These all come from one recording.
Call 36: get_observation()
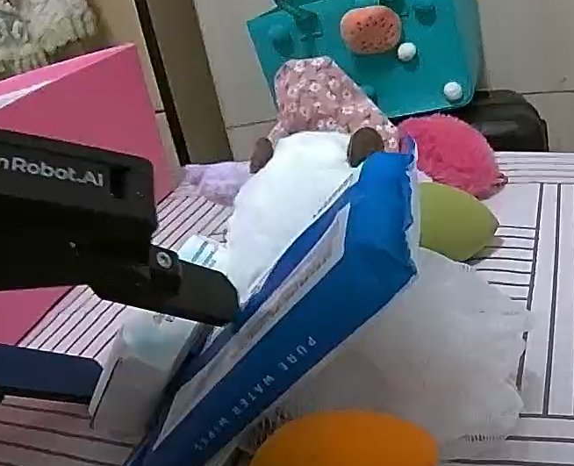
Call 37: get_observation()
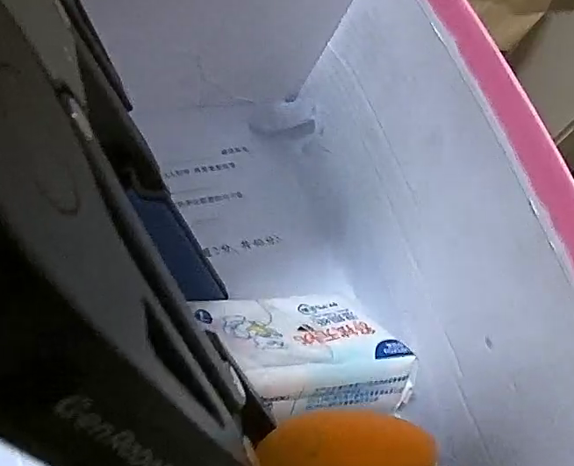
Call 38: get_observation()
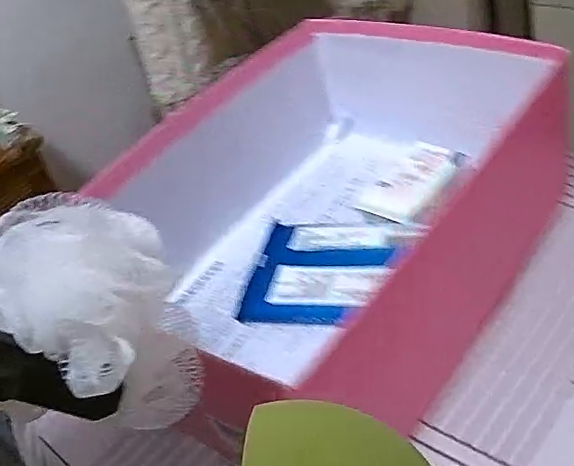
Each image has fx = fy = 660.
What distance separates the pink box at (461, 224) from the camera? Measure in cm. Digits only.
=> 28.4
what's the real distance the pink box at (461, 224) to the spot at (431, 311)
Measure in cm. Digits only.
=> 4.1
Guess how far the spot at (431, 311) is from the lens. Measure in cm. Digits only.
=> 28.3
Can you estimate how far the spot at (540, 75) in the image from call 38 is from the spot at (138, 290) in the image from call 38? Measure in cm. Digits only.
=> 30.3
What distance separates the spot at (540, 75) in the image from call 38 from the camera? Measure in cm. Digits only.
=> 37.5
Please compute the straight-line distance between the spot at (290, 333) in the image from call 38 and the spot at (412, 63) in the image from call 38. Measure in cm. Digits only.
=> 20.5
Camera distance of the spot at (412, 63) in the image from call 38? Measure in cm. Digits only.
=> 43.8
